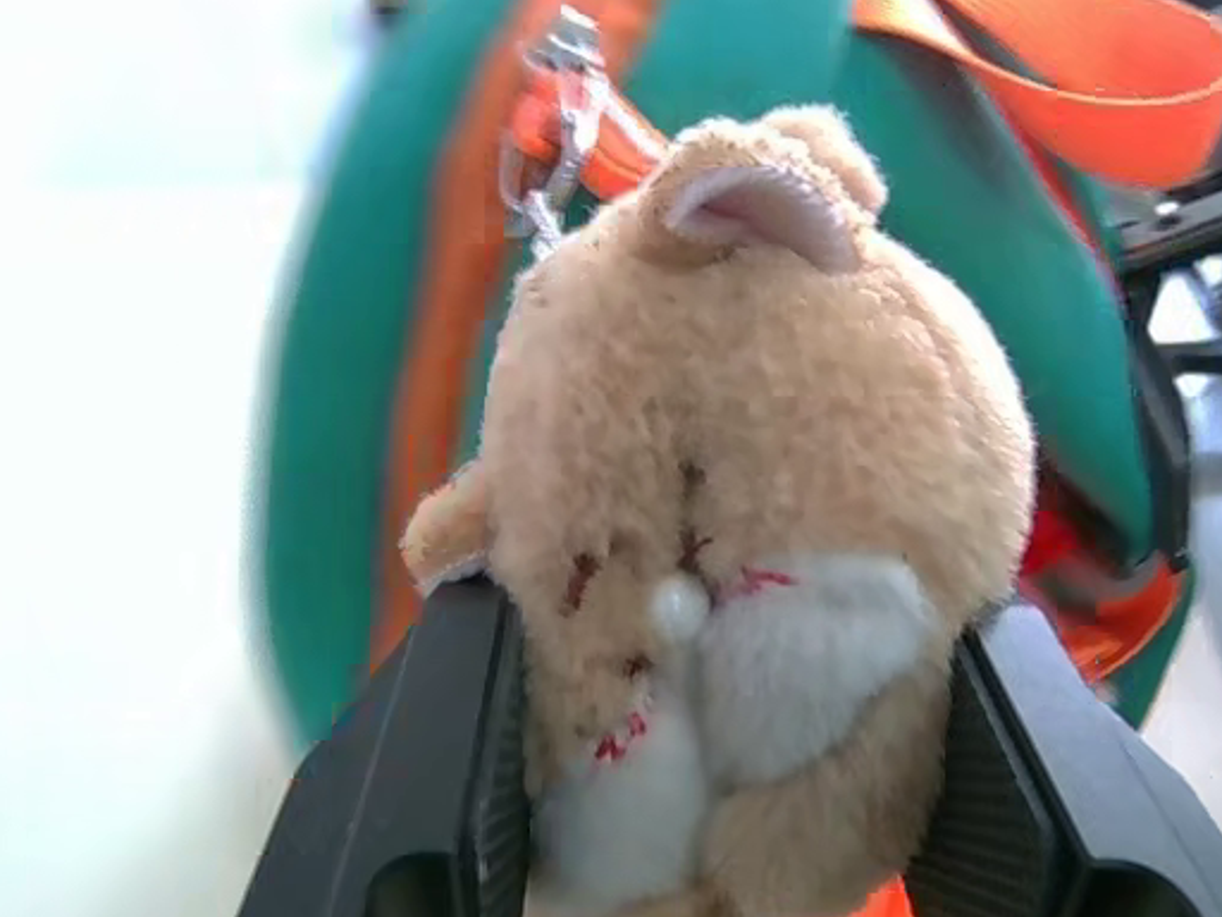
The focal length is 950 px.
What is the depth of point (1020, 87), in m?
0.150
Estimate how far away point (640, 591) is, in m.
0.079
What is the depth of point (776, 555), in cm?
7.7
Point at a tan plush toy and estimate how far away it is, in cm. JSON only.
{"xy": [745, 493], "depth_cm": 7.9}
